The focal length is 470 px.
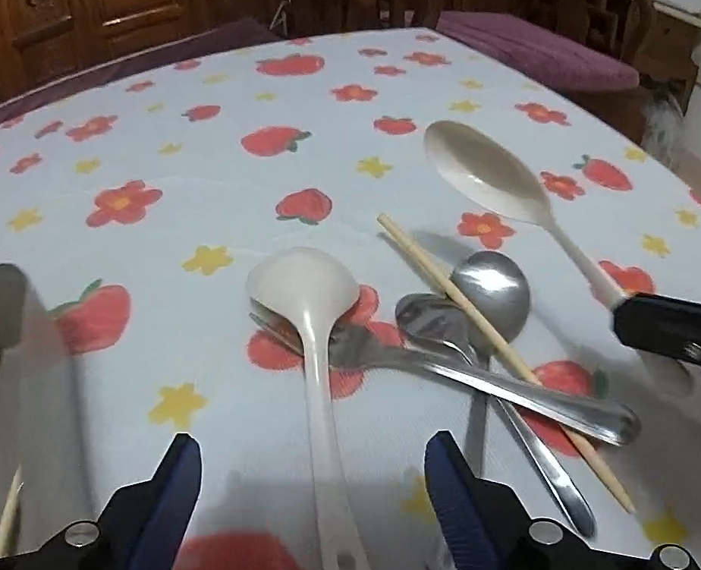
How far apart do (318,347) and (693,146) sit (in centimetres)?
180.7

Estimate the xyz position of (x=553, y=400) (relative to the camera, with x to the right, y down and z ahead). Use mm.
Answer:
(85, 46, 177)

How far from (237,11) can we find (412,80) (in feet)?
2.709

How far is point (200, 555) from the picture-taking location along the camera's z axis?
142 mm

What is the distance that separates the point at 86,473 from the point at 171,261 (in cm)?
13.1

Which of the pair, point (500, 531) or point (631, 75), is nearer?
point (500, 531)

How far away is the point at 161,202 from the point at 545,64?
0.844m

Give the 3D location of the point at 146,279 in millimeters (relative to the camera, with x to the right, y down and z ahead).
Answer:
(-113, -4, 241)

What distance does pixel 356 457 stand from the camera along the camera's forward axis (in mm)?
173

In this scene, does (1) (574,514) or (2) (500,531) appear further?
(1) (574,514)

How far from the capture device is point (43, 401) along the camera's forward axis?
142mm

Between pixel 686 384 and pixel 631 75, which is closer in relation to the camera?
pixel 686 384

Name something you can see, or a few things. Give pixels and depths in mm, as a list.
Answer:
- metal fork (437, 366): 195 mm
- single pale chopstick (498, 347): 203 mm

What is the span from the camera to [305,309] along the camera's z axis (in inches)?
7.87

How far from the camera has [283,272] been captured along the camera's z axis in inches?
8.41

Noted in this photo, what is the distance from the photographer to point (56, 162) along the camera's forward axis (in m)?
0.348

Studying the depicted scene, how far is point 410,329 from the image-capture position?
0.216 m

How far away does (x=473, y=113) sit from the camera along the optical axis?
0.399 metres
